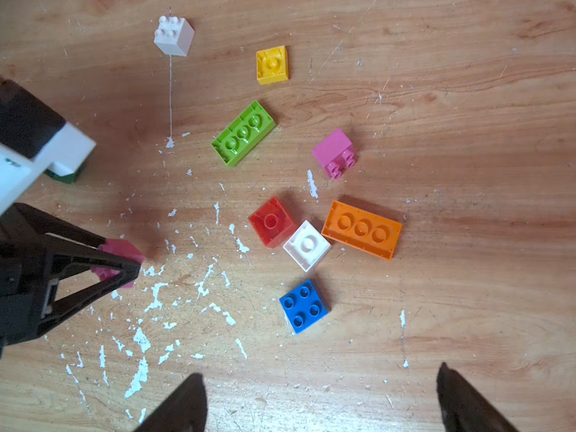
Operator: Does the blue brick at (301, 302) appear on the right-hand side relative to the gripper? Reply YES or NO.
Robot: NO.
Operator: how much do we translate the arm in the plane perpendicular to the gripper's axis to target the pink brick at (332, 152)
Roughly is fine.
Robot: Approximately 1cm to the right and 3cm up.
Operator: fingertips—the orange brick at (355, 226) distance? Roughly is fine.
Robot: Estimated at 17cm.
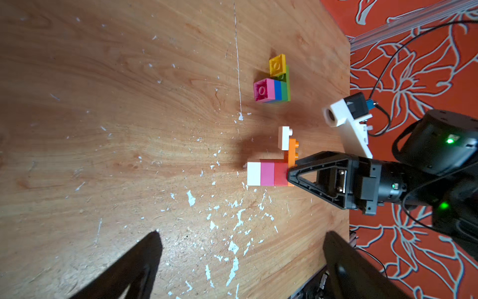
Operator: Does the pink brick at (264, 88) appear on the right-hand side relative to the gripper? Reply YES or NO.
Robot: YES.
